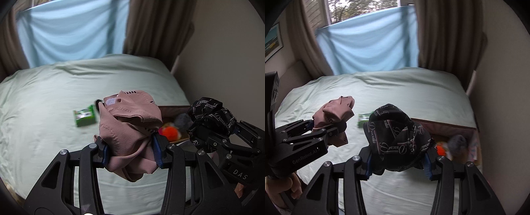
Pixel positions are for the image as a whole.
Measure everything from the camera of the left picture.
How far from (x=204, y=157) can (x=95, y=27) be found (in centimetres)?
99.1

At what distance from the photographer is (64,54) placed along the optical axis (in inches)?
29.04

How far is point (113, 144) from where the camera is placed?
0.086 m

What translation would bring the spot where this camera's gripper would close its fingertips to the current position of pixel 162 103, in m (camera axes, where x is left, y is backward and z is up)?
(-0.200, -0.511, 0.043)

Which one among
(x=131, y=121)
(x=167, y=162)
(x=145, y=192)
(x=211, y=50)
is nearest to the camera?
(x=167, y=162)

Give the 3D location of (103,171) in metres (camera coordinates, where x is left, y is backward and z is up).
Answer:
(0.120, -0.356, -0.282)

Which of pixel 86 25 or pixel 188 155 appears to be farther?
pixel 86 25

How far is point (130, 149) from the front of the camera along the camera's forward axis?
0.088 metres

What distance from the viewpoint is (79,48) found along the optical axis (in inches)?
29.67

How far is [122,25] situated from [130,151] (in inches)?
37.14

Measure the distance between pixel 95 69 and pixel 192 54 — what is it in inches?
32.23

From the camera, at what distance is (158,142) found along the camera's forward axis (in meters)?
0.089

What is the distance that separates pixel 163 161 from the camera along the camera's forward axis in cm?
7.0

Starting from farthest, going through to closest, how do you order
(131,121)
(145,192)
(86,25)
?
(86,25)
(145,192)
(131,121)

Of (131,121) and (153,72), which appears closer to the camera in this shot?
(131,121)

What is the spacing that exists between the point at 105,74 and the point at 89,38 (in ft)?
1.366

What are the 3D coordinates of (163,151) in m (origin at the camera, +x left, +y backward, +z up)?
(-0.027, -0.078, -0.040)

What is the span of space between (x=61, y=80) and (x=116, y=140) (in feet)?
2.532

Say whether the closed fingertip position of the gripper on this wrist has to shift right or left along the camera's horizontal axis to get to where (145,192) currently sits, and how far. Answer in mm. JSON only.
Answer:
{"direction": "right", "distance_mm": 60}

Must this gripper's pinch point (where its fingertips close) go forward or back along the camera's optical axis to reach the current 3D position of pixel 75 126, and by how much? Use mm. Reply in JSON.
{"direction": "forward", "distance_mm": 327}

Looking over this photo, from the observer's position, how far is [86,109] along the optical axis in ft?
1.614

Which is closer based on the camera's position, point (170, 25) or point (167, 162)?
point (167, 162)

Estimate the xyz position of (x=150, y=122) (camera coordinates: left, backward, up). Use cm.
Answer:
(-1.8, -9.9, -1.7)

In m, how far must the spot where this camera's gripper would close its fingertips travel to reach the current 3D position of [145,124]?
0.039

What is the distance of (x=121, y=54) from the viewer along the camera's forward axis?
81.6cm

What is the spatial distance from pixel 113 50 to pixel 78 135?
32.44 inches

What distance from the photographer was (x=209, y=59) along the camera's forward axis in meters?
0.543
